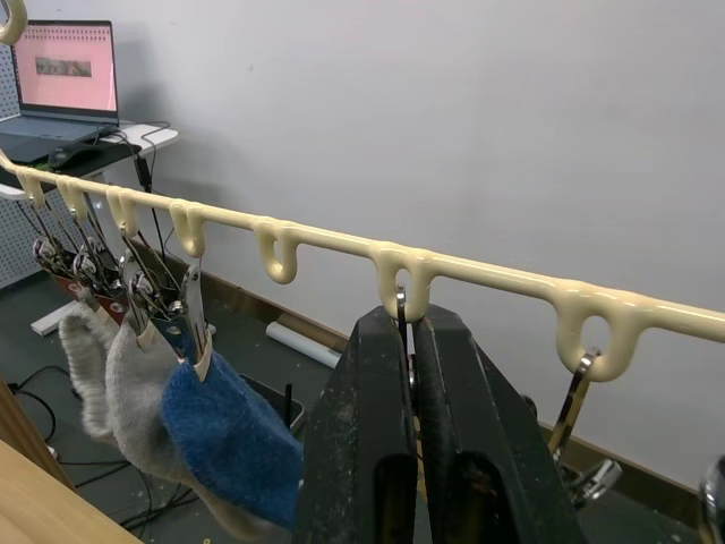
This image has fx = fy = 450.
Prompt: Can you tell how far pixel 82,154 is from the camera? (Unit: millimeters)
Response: Roughly 927 mm from the viewpoint.

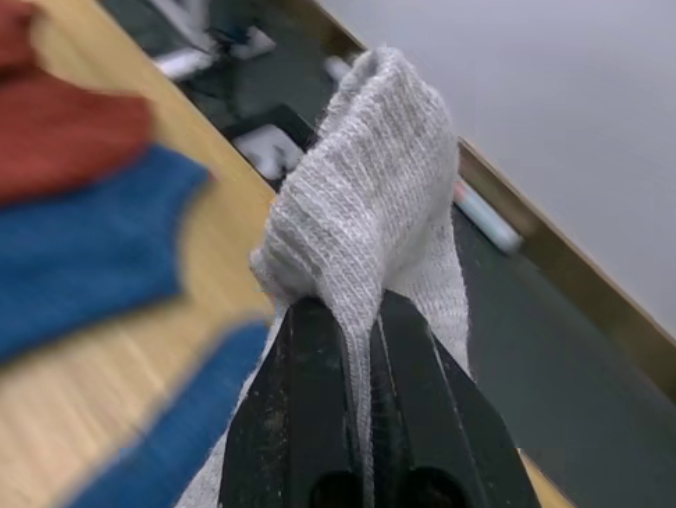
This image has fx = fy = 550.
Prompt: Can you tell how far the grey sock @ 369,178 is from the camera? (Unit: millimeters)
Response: Roughly 90 mm from the viewpoint.

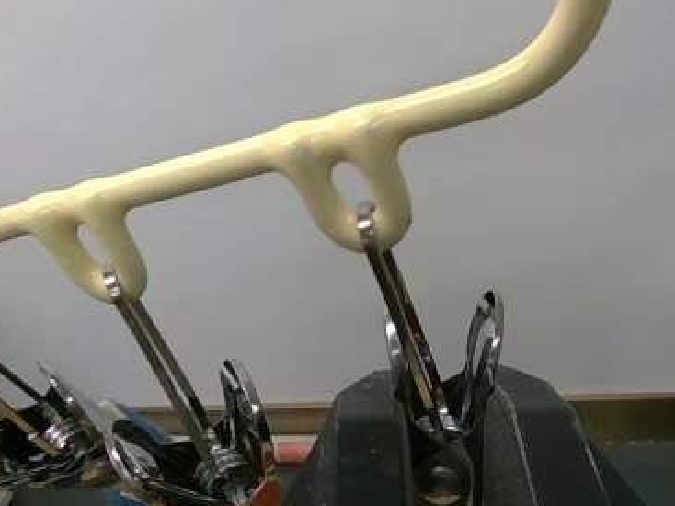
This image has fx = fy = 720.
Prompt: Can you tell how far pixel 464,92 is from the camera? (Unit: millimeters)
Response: Roughly 96 mm from the viewpoint.

